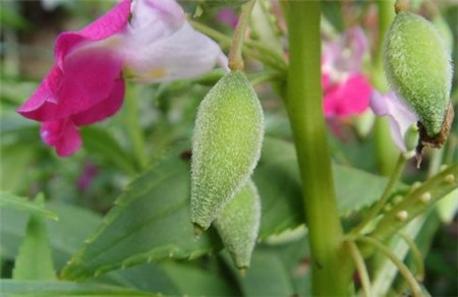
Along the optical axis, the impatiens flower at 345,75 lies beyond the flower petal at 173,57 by 0.112 metres.
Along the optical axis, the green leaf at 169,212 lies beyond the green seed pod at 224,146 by 0.027 metres.
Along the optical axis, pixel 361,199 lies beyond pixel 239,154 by 0.040 metres.
